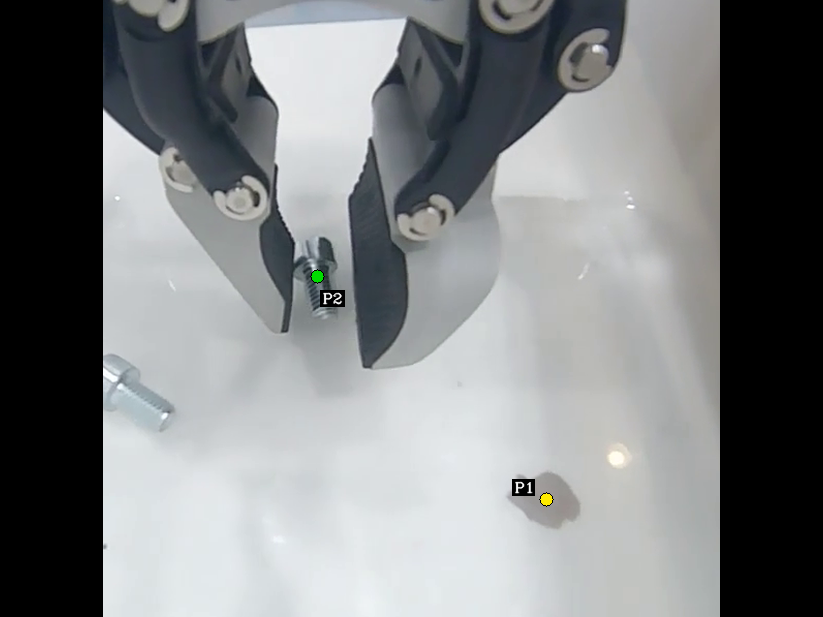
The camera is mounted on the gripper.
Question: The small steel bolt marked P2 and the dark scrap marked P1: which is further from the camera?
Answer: The small steel bolt

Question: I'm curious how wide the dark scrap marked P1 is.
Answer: 1.4 centimeters

